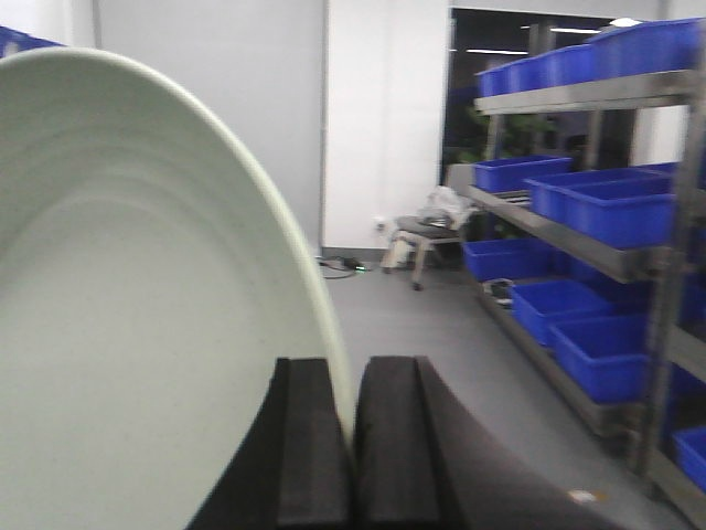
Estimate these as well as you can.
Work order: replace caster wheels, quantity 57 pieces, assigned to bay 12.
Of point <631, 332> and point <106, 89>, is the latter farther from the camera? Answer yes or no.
no
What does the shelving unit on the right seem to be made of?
It seems to be made of metal.
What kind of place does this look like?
It looks like an indoor storage area or workroom with a plain grey floor.
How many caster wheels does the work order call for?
The work order calls for 57 pieces.
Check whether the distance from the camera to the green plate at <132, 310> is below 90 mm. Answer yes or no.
no
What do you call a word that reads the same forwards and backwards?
A palindrome
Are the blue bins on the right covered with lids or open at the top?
The blue bins that can be seen clearly are open at the top.
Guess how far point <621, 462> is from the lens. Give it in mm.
Maybe 1857 mm.
